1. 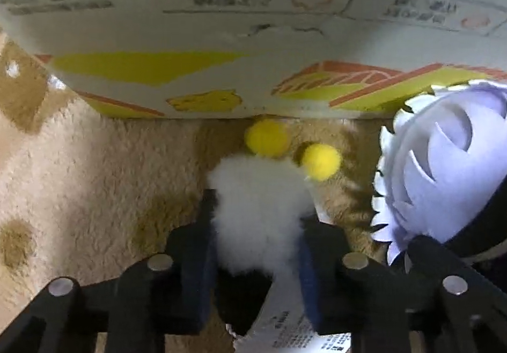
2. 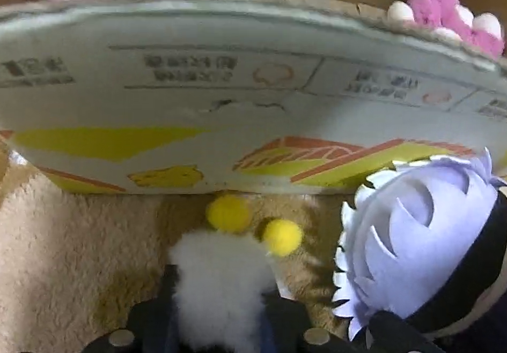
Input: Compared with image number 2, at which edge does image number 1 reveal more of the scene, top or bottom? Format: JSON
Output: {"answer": "bottom"}
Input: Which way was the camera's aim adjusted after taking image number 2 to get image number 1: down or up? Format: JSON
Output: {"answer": "down"}
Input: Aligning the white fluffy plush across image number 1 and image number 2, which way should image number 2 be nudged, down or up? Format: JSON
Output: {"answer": "up"}
